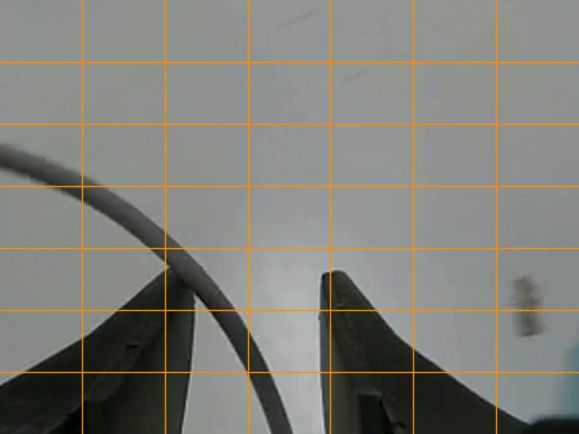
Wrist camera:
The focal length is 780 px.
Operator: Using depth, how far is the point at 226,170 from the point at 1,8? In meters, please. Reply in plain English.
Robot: It comes to 0.246 m.
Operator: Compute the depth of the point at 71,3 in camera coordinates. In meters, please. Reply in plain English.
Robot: It's about 0.559 m away.
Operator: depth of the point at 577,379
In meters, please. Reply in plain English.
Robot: Approximately 0.307 m.
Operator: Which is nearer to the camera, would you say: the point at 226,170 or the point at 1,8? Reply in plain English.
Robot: the point at 226,170
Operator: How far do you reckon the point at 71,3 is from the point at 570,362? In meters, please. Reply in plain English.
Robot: 0.415 m
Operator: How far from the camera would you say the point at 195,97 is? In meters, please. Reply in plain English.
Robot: It's 0.493 m away.
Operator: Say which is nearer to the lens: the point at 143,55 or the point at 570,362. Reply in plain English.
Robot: That's the point at 570,362.
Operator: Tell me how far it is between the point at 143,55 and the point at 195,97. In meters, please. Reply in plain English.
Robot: My estimate is 0.057 m.
